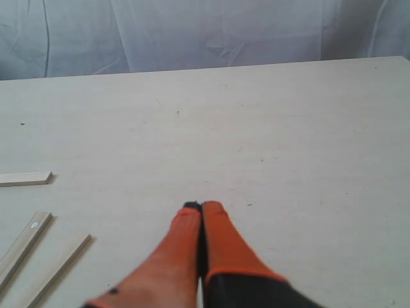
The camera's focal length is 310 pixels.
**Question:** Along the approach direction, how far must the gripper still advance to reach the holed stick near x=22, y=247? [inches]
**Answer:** 6.7

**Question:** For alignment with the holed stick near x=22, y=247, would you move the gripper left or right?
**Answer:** left

